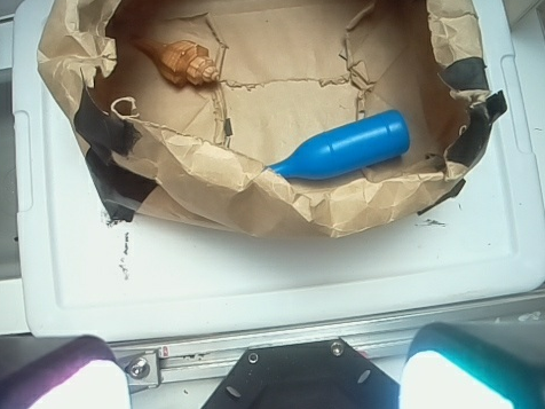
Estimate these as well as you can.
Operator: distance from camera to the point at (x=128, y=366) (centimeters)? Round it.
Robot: The point at (x=128, y=366) sits about 29 cm away.
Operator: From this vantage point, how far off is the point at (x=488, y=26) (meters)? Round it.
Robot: About 0.33 m from the camera.
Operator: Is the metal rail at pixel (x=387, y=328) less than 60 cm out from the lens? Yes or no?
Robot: Yes.
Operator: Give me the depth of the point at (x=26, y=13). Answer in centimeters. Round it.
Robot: Maybe 32 cm.
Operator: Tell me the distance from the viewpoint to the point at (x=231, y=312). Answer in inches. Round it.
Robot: Maybe 12 in.
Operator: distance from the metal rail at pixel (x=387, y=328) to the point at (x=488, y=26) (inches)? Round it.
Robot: Close to 11 in.
